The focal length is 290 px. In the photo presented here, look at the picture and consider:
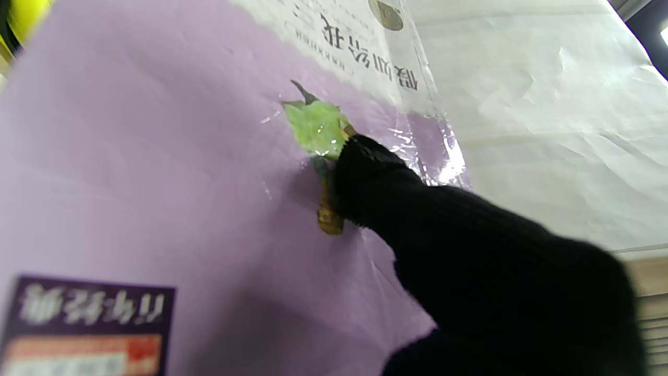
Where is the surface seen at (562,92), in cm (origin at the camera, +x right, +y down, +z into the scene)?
(48.8, -19.4, 57.5)

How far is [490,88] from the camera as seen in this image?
0.588 meters

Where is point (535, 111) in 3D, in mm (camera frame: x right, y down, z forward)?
(423, -152, 564)

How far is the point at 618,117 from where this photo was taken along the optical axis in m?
0.547

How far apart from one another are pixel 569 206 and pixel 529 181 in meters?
0.075

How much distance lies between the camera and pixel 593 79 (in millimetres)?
585

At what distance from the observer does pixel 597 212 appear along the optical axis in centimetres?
49.0

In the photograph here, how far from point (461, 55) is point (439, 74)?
0.242 ft

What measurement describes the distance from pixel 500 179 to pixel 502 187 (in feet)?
0.053

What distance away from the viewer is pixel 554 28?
2.076 ft

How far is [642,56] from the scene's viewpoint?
24.01 inches

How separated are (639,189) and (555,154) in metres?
0.143

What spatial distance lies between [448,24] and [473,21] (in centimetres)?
5.7

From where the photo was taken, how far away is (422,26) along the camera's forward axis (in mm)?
644

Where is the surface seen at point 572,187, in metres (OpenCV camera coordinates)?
(0.448, 0.000, 0.508)

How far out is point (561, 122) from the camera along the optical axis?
0.551 metres

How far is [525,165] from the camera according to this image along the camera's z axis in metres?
0.530

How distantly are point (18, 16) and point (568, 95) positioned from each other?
823 mm
